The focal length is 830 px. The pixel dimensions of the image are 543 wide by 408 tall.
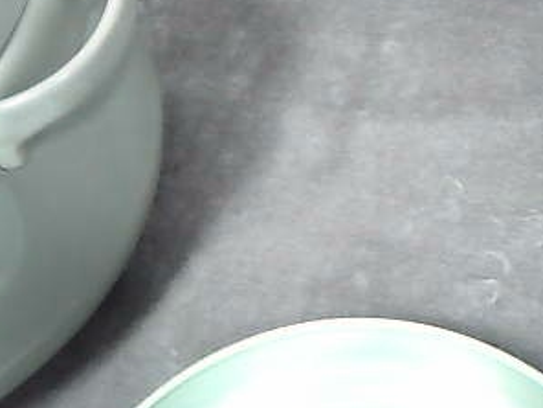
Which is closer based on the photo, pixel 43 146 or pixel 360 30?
pixel 43 146

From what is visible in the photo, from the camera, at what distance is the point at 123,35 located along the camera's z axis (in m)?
0.25

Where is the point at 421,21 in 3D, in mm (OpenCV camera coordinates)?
(68, -82, 381)

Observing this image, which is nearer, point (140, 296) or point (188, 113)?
point (140, 296)

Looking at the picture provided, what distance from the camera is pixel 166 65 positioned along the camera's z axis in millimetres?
410

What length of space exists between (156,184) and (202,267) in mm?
38

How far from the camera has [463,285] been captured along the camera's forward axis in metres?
0.30

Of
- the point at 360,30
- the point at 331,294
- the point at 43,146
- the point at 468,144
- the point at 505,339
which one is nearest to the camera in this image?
the point at 43,146

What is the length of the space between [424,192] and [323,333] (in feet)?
0.27

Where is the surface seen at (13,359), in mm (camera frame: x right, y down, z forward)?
(-90, 54, 290)

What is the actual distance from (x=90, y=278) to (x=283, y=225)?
0.08 m

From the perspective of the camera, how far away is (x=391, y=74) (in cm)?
36.9

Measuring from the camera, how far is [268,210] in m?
0.34

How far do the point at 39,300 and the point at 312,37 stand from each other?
0.18m

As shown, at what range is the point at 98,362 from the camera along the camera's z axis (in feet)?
1.07

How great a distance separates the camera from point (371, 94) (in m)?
0.36

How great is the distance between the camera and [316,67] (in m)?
0.38

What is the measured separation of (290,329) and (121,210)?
0.254 feet

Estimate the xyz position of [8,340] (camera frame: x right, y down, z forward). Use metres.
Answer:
(-0.089, 0.046, 0.283)

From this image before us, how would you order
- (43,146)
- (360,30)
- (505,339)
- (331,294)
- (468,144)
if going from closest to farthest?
(43,146) < (505,339) < (331,294) < (468,144) < (360,30)

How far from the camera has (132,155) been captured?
30.7cm

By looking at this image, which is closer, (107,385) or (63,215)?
(63,215)
